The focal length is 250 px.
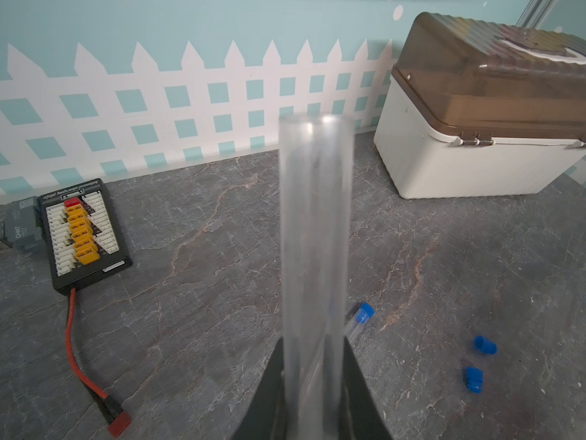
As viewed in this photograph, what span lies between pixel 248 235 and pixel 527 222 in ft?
1.612

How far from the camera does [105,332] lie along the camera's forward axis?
0.890ft

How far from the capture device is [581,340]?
0.971ft

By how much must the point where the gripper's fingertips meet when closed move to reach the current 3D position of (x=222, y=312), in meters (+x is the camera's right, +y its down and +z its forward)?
(-0.087, 0.050, 0.193)

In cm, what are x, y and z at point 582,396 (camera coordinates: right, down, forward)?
(32.9, 18.8, 25.8)

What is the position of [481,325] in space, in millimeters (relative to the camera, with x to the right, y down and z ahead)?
(243, 126, 299)

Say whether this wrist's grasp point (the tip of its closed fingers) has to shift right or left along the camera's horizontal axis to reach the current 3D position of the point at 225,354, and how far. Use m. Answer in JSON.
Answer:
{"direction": "left", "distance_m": 0.077}

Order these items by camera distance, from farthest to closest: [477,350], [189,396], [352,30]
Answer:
[352,30], [477,350], [189,396]

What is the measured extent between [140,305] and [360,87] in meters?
0.515

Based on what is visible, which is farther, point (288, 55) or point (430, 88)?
point (288, 55)

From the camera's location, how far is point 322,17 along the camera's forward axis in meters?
0.382

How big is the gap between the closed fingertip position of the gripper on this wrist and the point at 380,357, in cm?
21.9

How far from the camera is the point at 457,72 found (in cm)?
27.6

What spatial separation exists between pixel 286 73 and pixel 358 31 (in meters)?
0.148

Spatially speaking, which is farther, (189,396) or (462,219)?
(462,219)

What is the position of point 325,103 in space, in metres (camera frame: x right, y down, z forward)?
(0.069, -0.225, 0.496)

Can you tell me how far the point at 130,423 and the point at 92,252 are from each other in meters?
0.168

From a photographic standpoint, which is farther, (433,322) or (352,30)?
(352,30)

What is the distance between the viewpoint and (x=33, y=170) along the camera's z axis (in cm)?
37.9

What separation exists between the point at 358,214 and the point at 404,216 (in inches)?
3.15

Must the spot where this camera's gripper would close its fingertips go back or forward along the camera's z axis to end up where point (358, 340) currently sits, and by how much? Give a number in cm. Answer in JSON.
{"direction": "forward", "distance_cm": 18.4}

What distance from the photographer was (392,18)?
0.426 m

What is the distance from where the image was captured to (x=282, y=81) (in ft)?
1.411

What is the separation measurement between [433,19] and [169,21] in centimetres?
35.4

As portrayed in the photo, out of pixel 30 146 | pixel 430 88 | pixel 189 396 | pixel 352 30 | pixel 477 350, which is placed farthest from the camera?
pixel 352 30

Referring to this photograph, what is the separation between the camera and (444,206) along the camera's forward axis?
419 millimetres

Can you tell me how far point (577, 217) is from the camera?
1.421ft
